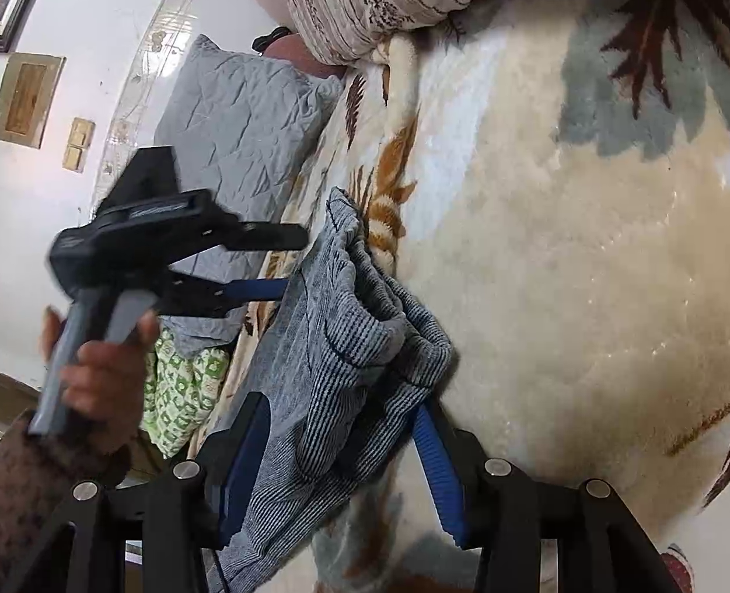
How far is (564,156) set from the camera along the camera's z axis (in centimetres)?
8.1

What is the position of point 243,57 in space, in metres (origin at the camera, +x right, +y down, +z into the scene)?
(-0.229, -0.478, 0.567)

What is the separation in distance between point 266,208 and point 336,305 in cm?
54.7

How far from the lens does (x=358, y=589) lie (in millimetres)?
108

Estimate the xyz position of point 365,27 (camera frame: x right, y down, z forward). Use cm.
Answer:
(0.5, -22.2, 23.6)

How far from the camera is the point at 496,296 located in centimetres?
9.7

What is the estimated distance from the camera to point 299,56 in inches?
23.12

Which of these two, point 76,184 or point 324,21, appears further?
point 76,184

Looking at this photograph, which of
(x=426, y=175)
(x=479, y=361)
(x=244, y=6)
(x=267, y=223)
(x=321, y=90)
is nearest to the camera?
(x=479, y=361)

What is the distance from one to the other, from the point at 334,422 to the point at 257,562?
5.23 inches

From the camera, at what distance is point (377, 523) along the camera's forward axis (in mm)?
113

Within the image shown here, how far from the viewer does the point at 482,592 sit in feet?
0.14

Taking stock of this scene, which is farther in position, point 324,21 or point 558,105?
point 324,21

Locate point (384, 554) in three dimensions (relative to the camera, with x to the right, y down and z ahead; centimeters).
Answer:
(0.9, 9.2, 10.5)

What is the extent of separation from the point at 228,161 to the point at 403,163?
52.9 cm

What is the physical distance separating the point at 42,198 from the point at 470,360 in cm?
133.0

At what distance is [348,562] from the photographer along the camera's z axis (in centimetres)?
11.6

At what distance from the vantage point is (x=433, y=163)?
146 mm

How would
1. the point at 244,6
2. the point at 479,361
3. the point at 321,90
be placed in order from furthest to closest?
the point at 244,6, the point at 321,90, the point at 479,361

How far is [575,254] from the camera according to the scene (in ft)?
0.25

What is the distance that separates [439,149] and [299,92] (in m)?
0.51

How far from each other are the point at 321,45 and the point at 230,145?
0.26 metres

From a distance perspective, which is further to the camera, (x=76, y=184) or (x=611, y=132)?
(x=76, y=184)
